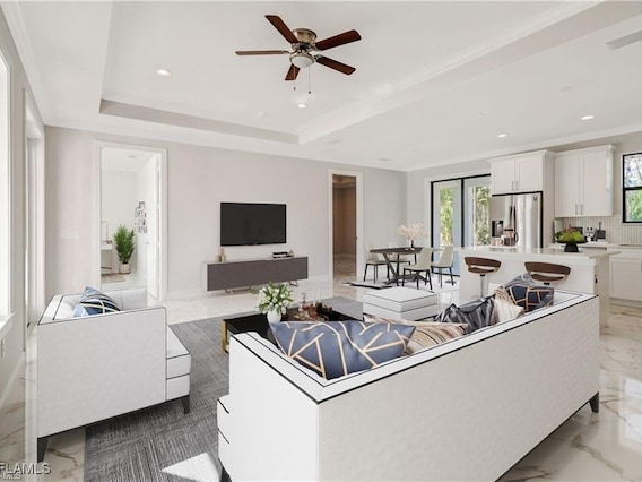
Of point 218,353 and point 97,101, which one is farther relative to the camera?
point 97,101

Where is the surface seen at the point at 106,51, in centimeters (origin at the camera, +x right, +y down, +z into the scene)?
(-183, -163, 311)

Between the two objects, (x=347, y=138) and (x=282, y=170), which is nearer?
(x=347, y=138)

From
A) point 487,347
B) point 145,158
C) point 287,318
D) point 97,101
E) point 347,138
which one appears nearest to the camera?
point 487,347

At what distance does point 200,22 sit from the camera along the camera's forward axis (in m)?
2.85

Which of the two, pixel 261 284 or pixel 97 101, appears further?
pixel 261 284

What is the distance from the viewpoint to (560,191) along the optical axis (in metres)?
5.87

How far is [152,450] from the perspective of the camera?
193cm

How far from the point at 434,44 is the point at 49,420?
3.83m

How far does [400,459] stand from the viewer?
3.52 ft

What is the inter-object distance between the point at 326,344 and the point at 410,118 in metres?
4.14

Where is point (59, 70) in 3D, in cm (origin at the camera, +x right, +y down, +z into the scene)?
(-234, -153, 327)

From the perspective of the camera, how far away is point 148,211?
22.2 feet

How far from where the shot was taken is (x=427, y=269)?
21.5 feet

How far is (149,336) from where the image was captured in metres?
2.06

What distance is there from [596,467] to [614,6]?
9.27 feet

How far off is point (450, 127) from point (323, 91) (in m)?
2.11

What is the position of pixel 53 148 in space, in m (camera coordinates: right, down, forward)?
(-3.59, -1.24, 4.91)

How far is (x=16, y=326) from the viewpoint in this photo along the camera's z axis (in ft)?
9.57

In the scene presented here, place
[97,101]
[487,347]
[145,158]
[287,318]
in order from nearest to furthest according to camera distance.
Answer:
1. [487,347]
2. [287,318]
3. [97,101]
4. [145,158]

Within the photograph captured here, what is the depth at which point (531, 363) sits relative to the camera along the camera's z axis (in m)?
1.55

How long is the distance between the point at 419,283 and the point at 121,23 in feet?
20.8

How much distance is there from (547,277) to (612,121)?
2.91 meters
